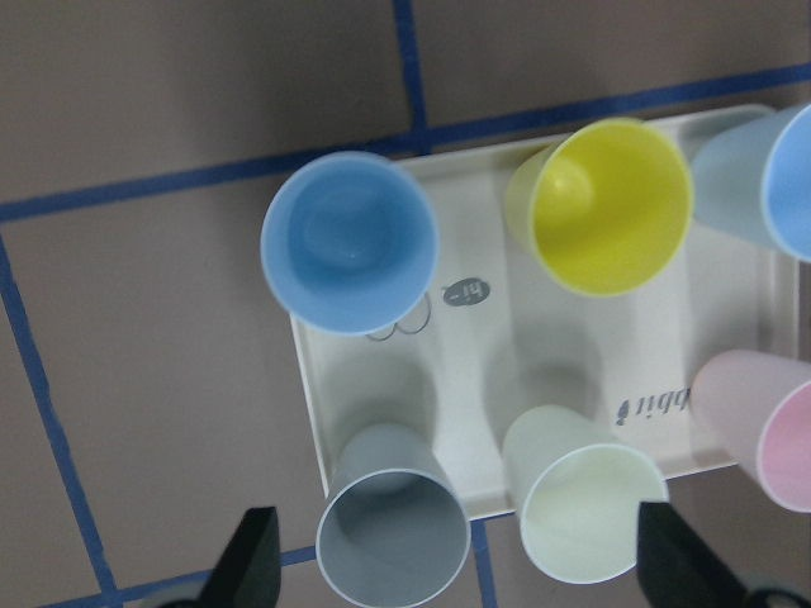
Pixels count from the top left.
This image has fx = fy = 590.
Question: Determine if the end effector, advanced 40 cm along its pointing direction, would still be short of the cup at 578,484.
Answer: Nope

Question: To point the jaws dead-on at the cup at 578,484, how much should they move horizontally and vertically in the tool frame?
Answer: The gripper should go 8.9 cm right and 7.3 cm down.

